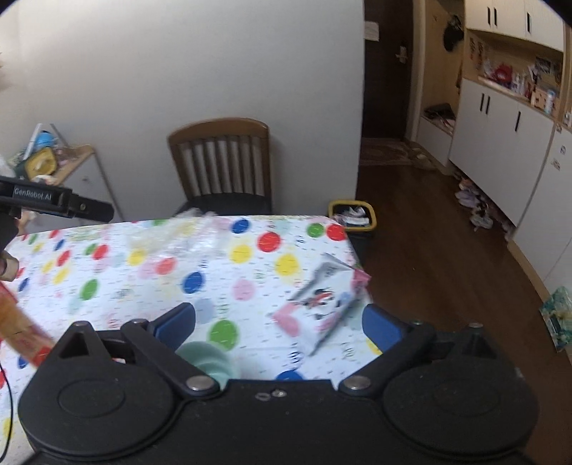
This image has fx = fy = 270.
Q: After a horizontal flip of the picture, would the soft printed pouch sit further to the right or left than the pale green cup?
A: Left.
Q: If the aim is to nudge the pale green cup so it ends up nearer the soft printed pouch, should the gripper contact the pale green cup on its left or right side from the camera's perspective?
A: Left.
